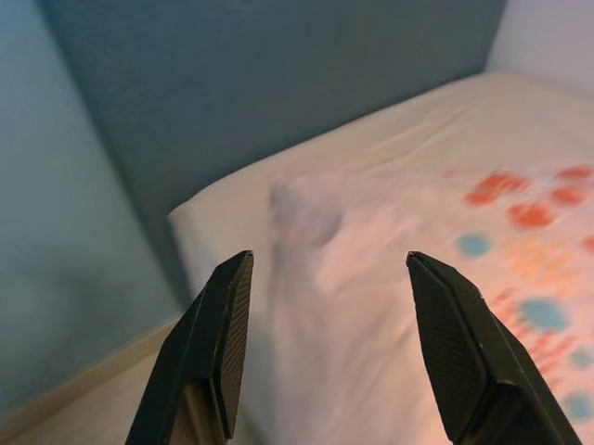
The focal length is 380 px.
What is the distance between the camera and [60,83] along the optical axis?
47.1 centimetres

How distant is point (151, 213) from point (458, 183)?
0.42 m

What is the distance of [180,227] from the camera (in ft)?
1.77

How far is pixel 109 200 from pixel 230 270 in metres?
0.58

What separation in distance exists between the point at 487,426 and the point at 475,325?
1.9 cm

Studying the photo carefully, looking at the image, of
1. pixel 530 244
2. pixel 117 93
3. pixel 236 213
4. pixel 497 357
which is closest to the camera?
pixel 497 357

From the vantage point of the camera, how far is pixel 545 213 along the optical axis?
328 mm

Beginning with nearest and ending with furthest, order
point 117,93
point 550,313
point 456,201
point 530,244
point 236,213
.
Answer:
point 550,313, point 530,244, point 456,201, point 117,93, point 236,213

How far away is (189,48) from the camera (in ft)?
1.50

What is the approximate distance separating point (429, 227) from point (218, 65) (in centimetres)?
34.5

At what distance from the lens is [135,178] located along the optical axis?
511mm

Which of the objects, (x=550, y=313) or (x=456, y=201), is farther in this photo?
(x=456, y=201)

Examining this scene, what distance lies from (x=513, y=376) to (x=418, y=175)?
1.221ft

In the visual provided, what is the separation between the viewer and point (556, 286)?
0.897 feet

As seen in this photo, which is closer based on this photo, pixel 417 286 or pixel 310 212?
pixel 417 286

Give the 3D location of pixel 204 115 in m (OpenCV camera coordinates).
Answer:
(-0.130, -0.144, 0.518)

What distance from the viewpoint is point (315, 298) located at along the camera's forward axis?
1.072 ft

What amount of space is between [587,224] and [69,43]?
1.731 ft

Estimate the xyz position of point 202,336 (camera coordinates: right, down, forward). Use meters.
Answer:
(-0.019, 0.024, 0.075)

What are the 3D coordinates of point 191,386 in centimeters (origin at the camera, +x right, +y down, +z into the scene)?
(-1.9, 3.0, 6.6)

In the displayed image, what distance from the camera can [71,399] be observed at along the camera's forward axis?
2.643ft

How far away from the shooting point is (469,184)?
0.38 metres

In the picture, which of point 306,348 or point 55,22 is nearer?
point 306,348
